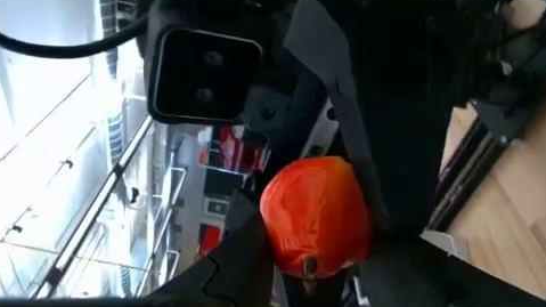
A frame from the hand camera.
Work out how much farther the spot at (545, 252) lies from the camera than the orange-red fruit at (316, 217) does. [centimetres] 33.4
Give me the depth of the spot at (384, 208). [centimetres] 8.3
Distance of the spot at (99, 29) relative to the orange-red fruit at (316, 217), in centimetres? 444.0
